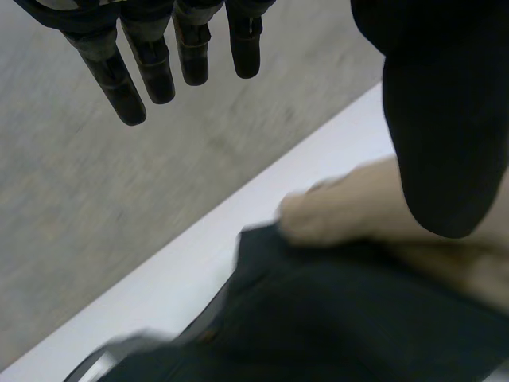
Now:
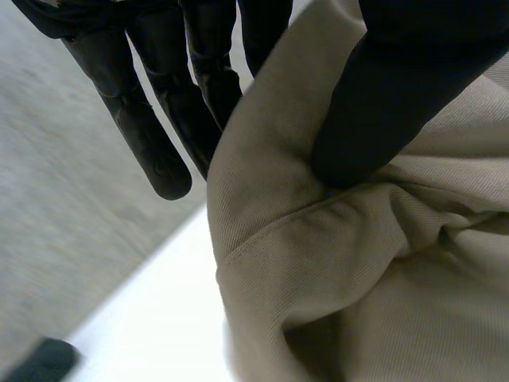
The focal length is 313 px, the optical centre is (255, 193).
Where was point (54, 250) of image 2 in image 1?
[150, 160]
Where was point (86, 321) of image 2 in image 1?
[170, 236]
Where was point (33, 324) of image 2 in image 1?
[125, 228]
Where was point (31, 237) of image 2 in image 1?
[131, 143]
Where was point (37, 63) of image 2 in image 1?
out of view
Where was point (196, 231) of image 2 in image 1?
[289, 167]
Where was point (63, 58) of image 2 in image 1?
out of view
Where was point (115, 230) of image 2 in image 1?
[207, 152]
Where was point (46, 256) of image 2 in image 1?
[142, 165]
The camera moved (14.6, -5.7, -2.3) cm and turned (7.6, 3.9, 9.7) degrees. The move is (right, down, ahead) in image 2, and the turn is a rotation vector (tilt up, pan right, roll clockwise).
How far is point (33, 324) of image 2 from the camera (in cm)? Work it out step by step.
Same point in image 1: (125, 228)
Lens distortion: small
Without the rotation = (125, 228) rotated by (-7.6, -3.9, -9.7) degrees = (107, 297)
Parallax in x = 107 - 33 = 74 px
Pixels from centre = 107 - 255 = -148 px
Depth = (focal length * move right - pixels from centre * move ahead) / parallax = (313 * 14.6 - (-148) * (-2.3)) / 74 = (4569.8 - 340.4) / 74 = 4229.4 / 74 = 57.2 cm
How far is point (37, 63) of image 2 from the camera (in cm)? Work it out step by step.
Same point in image 1: out of view, so can't triangulate
Depth: about 59.1 cm
